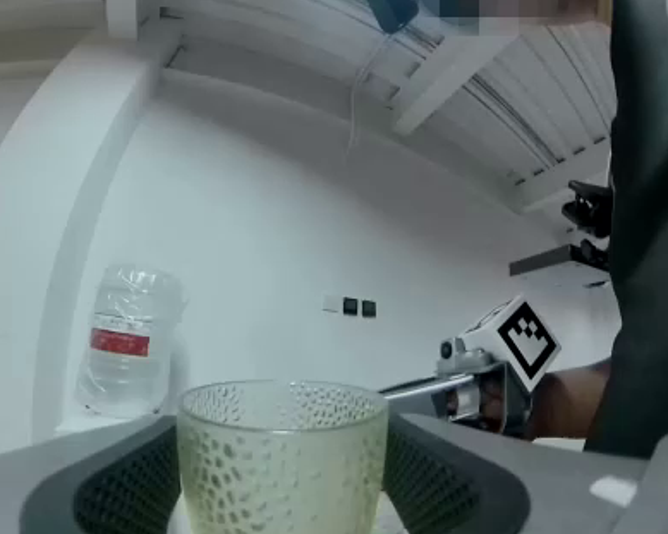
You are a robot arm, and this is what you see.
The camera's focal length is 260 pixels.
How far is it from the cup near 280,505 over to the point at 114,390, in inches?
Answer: 30.0in.
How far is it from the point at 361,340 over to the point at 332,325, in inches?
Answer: 8.2in.
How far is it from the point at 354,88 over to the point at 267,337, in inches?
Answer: 88.2in.
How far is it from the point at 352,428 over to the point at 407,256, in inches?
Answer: 73.2in.
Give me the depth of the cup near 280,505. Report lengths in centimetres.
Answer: 6.5cm.
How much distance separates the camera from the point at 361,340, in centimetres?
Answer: 145.4cm.
